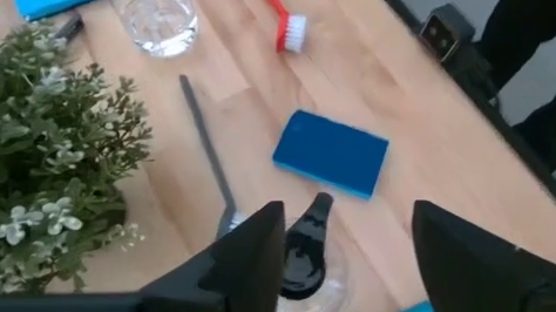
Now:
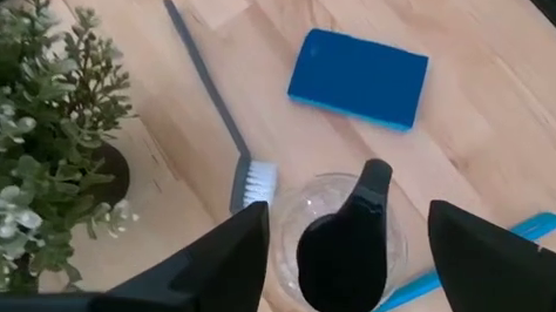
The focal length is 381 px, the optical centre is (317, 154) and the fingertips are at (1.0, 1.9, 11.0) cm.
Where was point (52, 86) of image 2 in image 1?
[98, 131]
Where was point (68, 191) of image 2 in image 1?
[95, 211]
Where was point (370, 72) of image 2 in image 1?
[340, 148]
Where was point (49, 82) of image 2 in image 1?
[96, 128]
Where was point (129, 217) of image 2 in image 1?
[138, 237]
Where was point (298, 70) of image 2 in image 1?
[283, 142]
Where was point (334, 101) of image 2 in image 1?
[310, 168]
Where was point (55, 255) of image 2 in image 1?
[76, 260]
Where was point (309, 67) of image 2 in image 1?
[292, 140]
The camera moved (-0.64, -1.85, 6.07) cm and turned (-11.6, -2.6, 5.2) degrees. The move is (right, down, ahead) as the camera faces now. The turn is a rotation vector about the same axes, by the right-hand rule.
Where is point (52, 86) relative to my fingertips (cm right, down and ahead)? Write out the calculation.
Same point in image 1: (98, 131)
Lens distortion: small
Corrected for the turn = (98, 131) rotated by (11.6, 2.6, -5.2) degrees = (110, 73)
Disparity in x = 110 − 52 = 58 px
Pixels from centre = 110 − 317 = -207 px
Depth = (focal length × move right − pixels from centre × move ahead) ÷ disparity = (381 × (-0.64) − (-207) × 6.07) ÷ 58 = (-243.84 − (-1256.49)) ÷ 58 = 1012.65 ÷ 58 = 17.5 cm
Right of the camera ≈ -12.3 cm
Down from the camera ≈ -3.2 cm
From the fingertips = (right, down, depth) − fingertips = (-12.3, -3.2, 17.5) − (1.0, 1.9, 11.0) = (-13.3, -5.1, 6.5) cm
Is that point where the fingertips would close? no
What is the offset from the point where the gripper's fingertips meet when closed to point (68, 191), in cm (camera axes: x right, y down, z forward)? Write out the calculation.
Same point in image 1: (95, 211)
Lens distortion: small
Corrected for the turn = (95, 211) rotated by (11.6, 2.6, -5.2) degrees = (123, 151)
Disparity in x = 123 − 68 = 55 px
Pixels from centre = 123 − 317 = -194 px
Depth = (focal length × move right − pixels from centre × move ahead) ÷ disparity = (381 × (-0.64) − (-194) × 6.07) ÷ 55 = (-243.84 − (-1177.58)) ÷ 55 = 933.74 ÷ 55 = 17.0 cm
Right of the camera = (x − centre x) × depth ÷ focal length = (68 − 317) × 17.0 ÷ 381 = -11.1 cm
Down from the camera = (y − centre y) × depth ÷ focal length = (191 − 154) × 17.0 ÷ 381 = 1.7 cm
From the fingertips = (right, down, depth) − fingertips = (-11.1, 1.7, 17.0) − (1.0, 1.9, 11.0) = (-12.1, -0.2, 6.0) cm
Is that point where the fingertips would close? no
